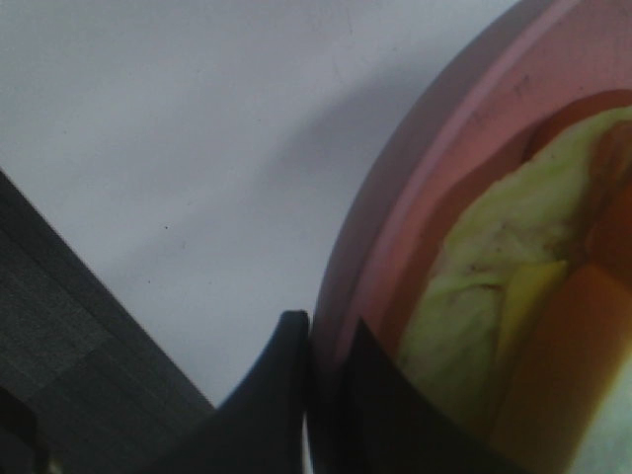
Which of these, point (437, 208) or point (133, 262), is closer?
point (437, 208)

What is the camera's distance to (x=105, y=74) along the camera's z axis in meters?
0.225

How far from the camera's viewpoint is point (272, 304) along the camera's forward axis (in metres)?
0.300

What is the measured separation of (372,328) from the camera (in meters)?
0.113

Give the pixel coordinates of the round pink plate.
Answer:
(394, 218)

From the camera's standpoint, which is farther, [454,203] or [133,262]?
[133,262]

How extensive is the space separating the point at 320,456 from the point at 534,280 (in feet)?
0.197

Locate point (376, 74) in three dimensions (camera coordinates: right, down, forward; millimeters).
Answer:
(36, -84, 291)

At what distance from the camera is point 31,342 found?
3.426 ft

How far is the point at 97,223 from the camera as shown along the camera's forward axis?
0.241 metres

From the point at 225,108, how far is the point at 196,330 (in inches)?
4.93

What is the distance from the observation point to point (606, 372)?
98mm

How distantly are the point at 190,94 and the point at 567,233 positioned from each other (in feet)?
0.621

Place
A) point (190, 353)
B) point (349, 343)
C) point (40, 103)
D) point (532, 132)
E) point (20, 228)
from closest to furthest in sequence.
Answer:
point (349, 343)
point (532, 132)
point (40, 103)
point (190, 353)
point (20, 228)

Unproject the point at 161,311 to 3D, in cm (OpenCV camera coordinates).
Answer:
(-8.4, 5.1, 26.9)

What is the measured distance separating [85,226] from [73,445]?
1.144 meters

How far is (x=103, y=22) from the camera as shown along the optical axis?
219 mm

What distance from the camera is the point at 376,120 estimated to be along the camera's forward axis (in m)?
0.300
